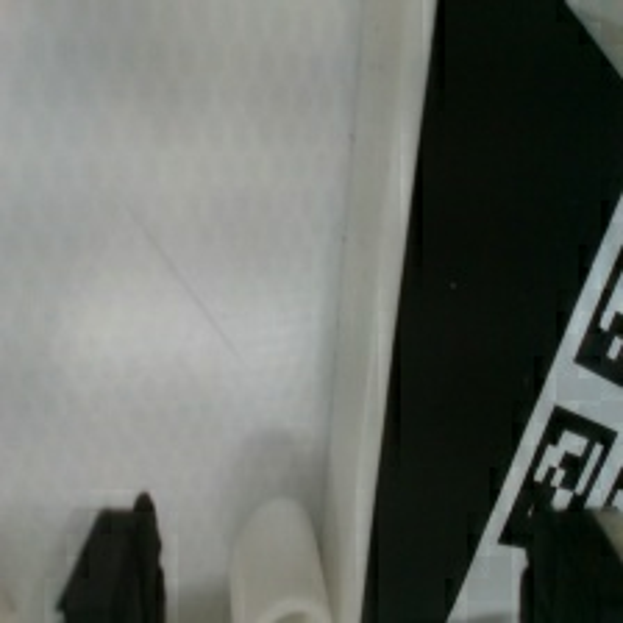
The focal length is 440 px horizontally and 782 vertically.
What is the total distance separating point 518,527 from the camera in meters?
0.22

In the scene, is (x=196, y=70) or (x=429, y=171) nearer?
(x=196, y=70)

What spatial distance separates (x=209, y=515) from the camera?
6.11 inches

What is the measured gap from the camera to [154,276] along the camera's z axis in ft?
0.41

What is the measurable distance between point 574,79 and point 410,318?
0.235 feet

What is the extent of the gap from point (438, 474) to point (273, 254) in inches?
3.94

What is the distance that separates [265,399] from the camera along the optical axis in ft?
0.48

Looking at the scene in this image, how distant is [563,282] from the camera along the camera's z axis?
17.8 centimetres

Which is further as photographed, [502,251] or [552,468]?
[552,468]

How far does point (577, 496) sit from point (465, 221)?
128 mm

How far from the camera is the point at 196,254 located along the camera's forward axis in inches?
4.97

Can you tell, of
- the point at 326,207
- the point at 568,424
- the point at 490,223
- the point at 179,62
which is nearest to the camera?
the point at 179,62

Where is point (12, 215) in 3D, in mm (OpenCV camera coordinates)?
(-76, -13, 110)

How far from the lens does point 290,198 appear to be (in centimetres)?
13.0

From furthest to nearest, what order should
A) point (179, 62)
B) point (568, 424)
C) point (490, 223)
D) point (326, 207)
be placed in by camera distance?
point (568, 424) → point (490, 223) → point (326, 207) → point (179, 62)

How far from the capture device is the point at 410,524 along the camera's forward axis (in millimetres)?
195

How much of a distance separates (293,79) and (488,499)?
0.15 m

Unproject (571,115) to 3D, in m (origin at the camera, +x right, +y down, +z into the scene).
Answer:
(0.090, -0.038, 0.155)

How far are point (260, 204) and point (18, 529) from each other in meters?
0.10

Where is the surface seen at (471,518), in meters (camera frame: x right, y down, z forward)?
(0.073, 0.056, 0.206)

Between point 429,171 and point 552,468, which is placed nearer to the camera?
point 429,171

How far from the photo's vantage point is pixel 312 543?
0.523ft

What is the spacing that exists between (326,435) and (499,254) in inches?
2.93
